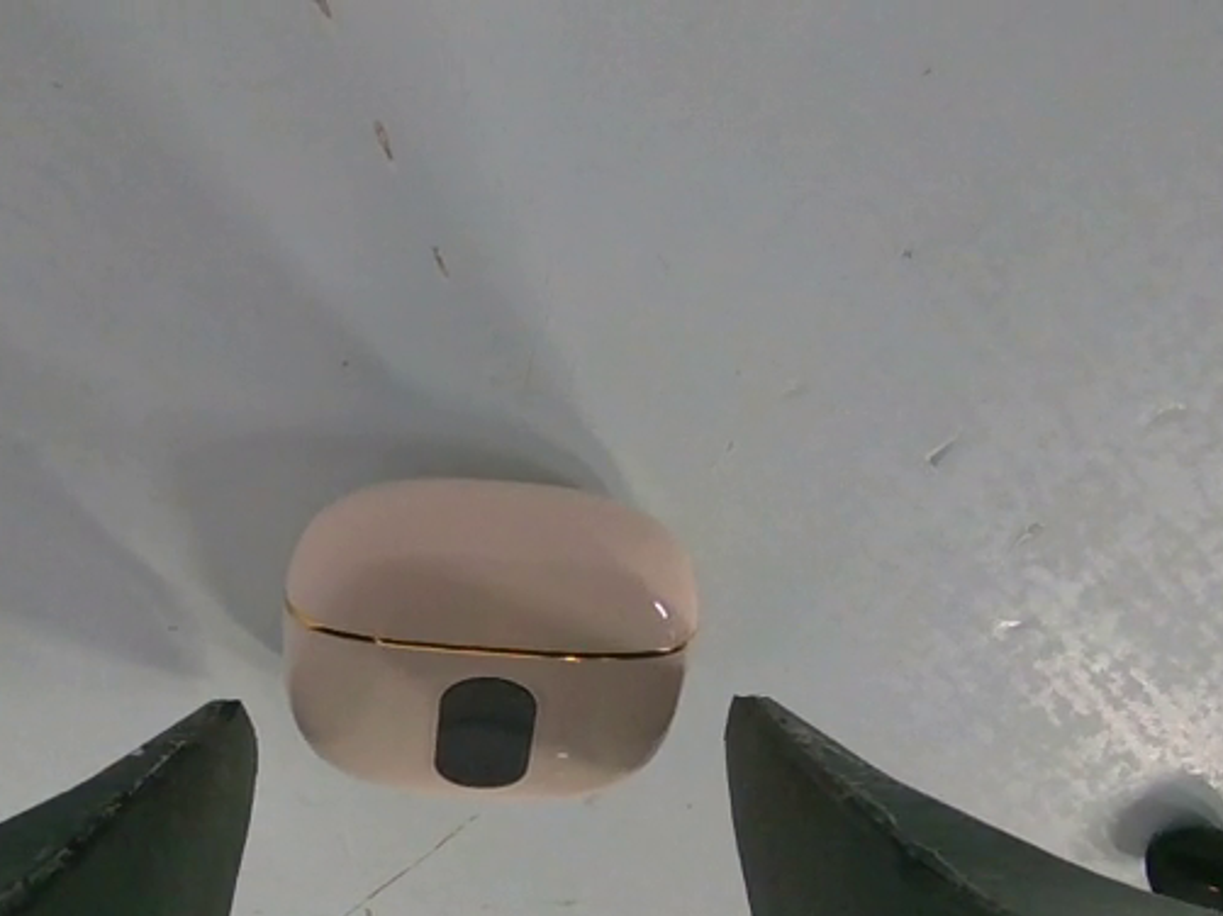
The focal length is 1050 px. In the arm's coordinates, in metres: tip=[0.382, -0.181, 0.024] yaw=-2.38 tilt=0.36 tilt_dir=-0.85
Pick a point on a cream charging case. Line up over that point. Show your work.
Cream charging case: at (493, 598)
Spot straight below the gripper: (486, 720)
Offset right in the image: about 0.001 m
Offset up in the image: about 0.026 m
Image right, in the arm's axes = (cos(yaw), sin(yaw)) = (cos(-2.38), sin(-2.38)) = (-0.724, -0.690)
Image up, in the arm's axes = (-sin(yaw), cos(yaw)) = (0.690, -0.724)
Move = offset right * image right + offset up * image up = 0.001 * (-0.724, -0.690) + 0.026 * (0.690, -0.724) = (0.017, -0.020) m
Goal = tip + move = (0.382, -0.181) + (0.017, -0.020) = (0.399, -0.201) m
Length of the move = sqrt(0.017^2 + (-0.020)^2) = 0.026 m
Lined up already (within 0.02 m)? 0.026 >= 0.02, so no
